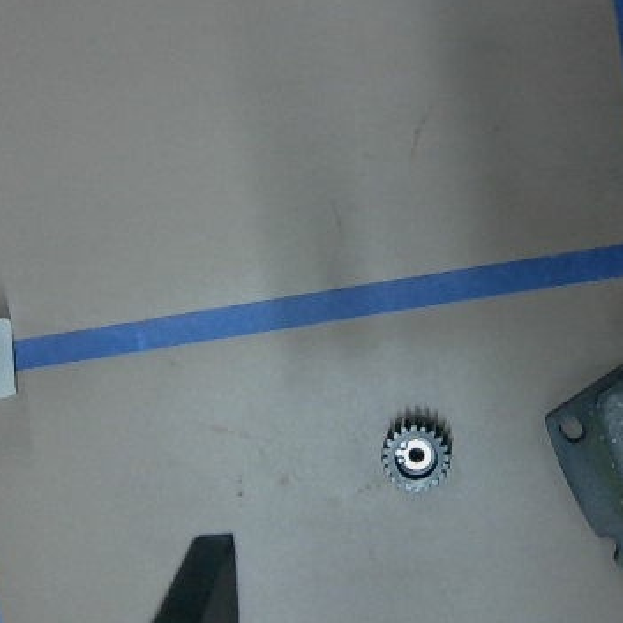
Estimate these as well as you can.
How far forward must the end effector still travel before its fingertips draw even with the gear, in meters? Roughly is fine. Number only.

0.09

